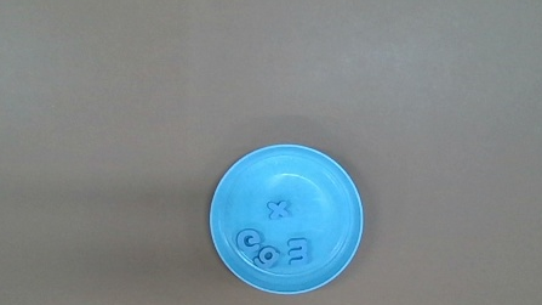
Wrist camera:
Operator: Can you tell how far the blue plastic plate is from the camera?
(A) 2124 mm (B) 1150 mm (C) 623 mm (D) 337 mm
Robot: (C)
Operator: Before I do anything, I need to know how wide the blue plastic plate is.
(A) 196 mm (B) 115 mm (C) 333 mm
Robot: (A)
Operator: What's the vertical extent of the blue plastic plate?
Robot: 19 mm
